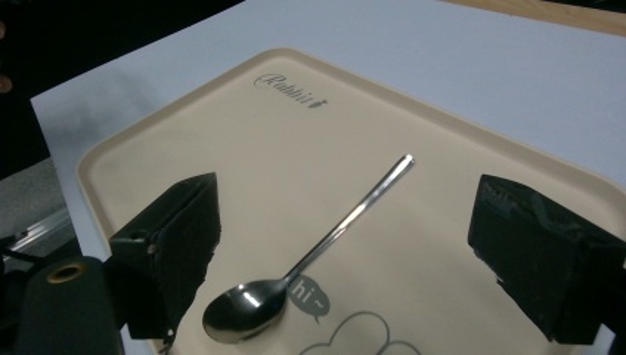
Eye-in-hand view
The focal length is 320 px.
### I'd like to know how much farther the point at (182,68) is than the point at (52,153) from where the camera is. [m] Reply in plain English.
From the camera, the point at (182,68) is more distant than the point at (52,153) by 0.081 metres.

### Tell me by how much the point at (396,218) is farther from the camera than the point at (538,295). [m] Reply in plain English.
How much farther the point at (396,218) is than the point at (538,295) from the camera: 0.151 metres.

### Depth estimate for the point at (594,99), please. [m] Reply in plain English.
The estimated depth of the point at (594,99) from the camera is 0.267 metres.

### Is the point at (332,187) nearer to the point the photo was taken from than the point at (191,225)? Reply YES or NO.
NO

### Checking: how far is the point at (191,225) from the point at (538,295), in m? Reply in plain English.
Straight-line distance, the point at (191,225) to the point at (538,295): 0.080 metres.

